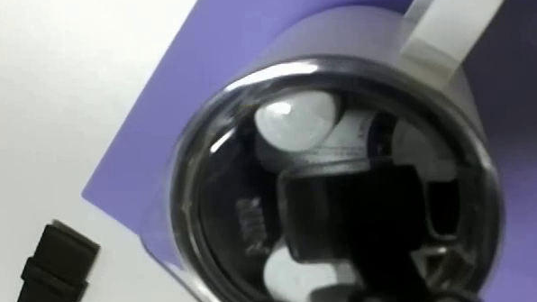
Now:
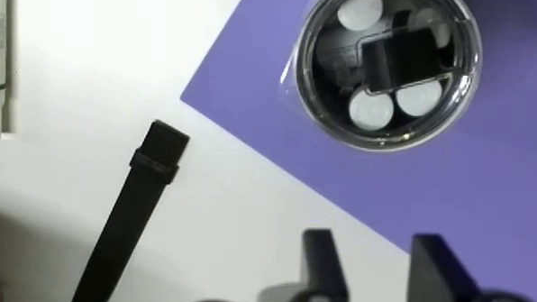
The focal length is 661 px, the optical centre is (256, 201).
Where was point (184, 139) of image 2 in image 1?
[92, 248]
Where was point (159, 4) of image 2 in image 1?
[48, 62]
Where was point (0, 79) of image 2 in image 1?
out of view
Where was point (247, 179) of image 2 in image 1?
out of view
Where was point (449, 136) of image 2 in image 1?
hidden
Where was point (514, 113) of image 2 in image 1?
out of view
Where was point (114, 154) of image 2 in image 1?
[4, 260]
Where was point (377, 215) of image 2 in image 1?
out of view
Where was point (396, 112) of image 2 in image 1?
hidden
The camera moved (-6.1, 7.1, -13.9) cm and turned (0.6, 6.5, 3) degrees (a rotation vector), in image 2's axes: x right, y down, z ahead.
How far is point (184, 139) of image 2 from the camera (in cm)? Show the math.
Match in image 1: (92, 248)
Lens distortion: small
Corrected for the turn = (92, 248) rotated by (-0.6, -6.5, -3) degrees = (13, 268)
Shift in x = 13 - 184 = -171 px
Pixels from centre = 13 - 256 = -243 px
Depth = (focal length * move right - pixels from centre * move ahead) / shift = (661 * (-6.1) - (-243) * (-13.9)) / (-171) = (-4032.1 - 3377.7) / (-171) = -7409.8 / (-171) = 43.3 cm
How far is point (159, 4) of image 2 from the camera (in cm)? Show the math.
Match in image 1: (48, 62)
Lens distortion: small
Corrected for the turn = (48, 62) rotated by (-0.6, -6.5, -3) degrees = (-45, 77)
Shift in x = -45 - 159 = -204 px
Pixels from centre = -45 - 256 = -301 px
Depth = (focal length * move right - pixels from centre * move ahead) / shift = (661 * (-6.1) - (-301) * (-13.9)) / (-204) = (-4032.1 - 4183.9) / (-204) = -8216 / (-204) = 40.3 cm
